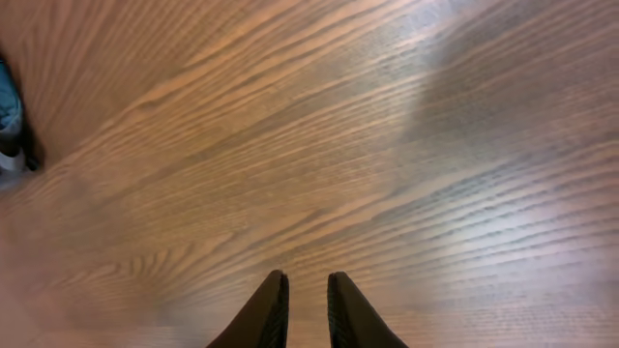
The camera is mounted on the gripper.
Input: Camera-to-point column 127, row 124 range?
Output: about 331 millimeters
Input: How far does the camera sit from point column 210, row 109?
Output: about 280 millimeters
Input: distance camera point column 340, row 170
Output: about 252 millimeters
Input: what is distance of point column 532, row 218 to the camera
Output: about 209 millimeters
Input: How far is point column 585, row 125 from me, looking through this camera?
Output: about 178 millimeters
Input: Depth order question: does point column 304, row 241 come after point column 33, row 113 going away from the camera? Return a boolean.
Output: false
